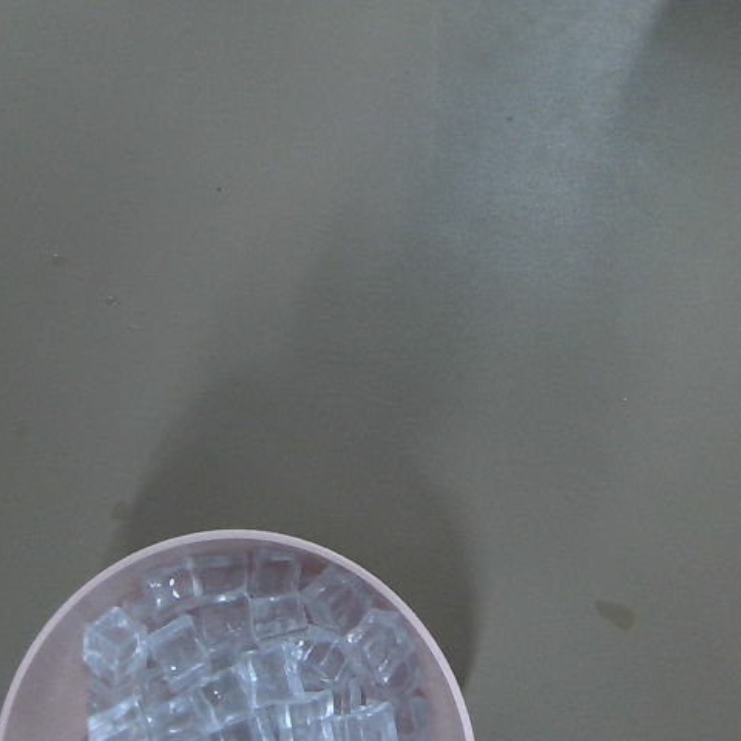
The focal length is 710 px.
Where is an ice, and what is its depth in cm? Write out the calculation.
Position in the image: (113, 639)
Edge pixels: (88, 667), (143, 627)
Size in pixels = sqrt((143 - 88)**2 + (667 - 627)**2) = 68 px
Actual size ~ 3.0 cm
Distance from the camera = focal length * actual size / size in pixels = 710 * 3.0 / 68 = 31.3 cm
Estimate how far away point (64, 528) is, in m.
0.397
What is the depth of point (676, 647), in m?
0.382
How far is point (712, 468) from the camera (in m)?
0.393
